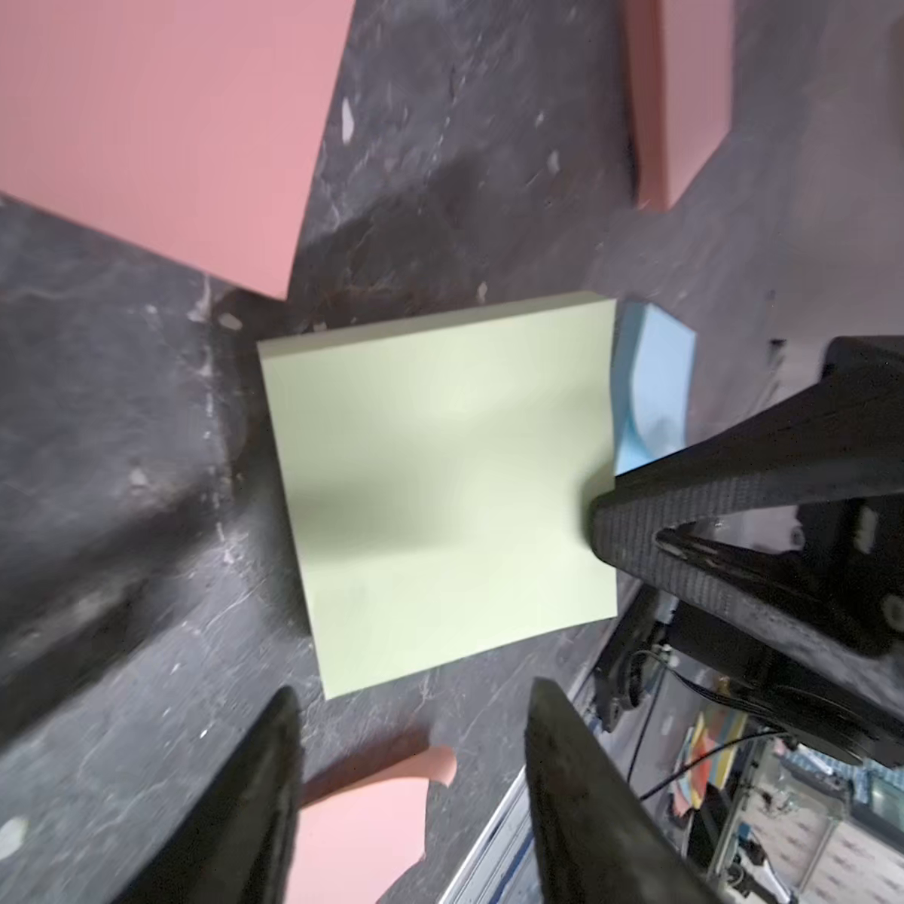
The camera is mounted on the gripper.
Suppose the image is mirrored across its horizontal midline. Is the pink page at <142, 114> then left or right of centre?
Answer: left
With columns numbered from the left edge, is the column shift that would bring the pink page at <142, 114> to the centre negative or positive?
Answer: positive
